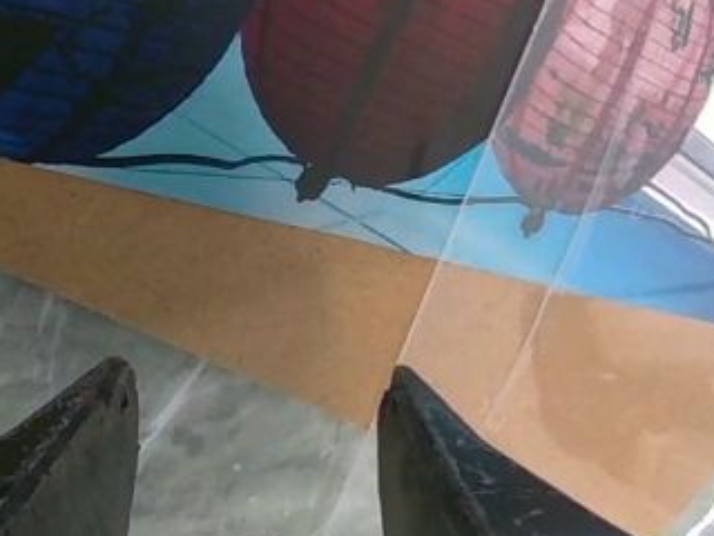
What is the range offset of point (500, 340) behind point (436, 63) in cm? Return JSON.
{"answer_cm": 4.1}
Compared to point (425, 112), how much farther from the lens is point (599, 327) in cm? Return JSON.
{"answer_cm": 5.0}
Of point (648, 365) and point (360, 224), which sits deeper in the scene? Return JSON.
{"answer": "point (648, 365)"}
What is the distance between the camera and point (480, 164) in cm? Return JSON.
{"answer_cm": 18.0}
